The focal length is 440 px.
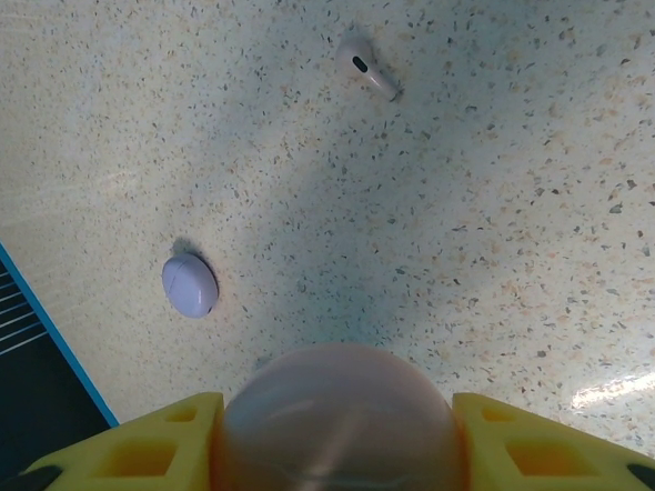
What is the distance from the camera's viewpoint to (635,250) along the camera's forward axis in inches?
6.08

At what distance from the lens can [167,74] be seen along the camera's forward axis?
0.912ft

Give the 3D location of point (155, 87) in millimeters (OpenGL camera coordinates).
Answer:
(-112, 104, -288)

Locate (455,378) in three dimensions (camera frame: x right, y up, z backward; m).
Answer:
(0.066, -0.068, -0.221)

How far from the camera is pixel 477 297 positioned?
0.20 m

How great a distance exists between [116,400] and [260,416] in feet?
1.87

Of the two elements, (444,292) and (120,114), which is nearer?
(444,292)

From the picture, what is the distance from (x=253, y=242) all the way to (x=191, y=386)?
0.654ft

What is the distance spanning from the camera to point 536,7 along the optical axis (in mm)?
149

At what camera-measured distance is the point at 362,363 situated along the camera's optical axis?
0.07 meters

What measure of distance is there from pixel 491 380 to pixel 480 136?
0.12m

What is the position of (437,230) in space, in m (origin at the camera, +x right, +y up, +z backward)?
(0.051, 0.007, -0.200)

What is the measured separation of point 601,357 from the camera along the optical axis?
174 mm

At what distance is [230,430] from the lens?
0.07 m

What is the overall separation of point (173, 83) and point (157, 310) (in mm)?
209

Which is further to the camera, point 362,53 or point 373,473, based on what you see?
point 362,53

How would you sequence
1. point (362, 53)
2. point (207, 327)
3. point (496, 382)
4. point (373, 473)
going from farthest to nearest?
point (207, 327) → point (496, 382) → point (362, 53) → point (373, 473)

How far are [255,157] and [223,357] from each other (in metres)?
0.18

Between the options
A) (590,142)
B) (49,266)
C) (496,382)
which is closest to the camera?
(590,142)

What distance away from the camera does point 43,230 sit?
0.50 meters

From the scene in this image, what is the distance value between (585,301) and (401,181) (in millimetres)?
92

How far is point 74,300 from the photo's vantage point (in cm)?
51.4

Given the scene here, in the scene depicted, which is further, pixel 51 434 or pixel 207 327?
pixel 51 434
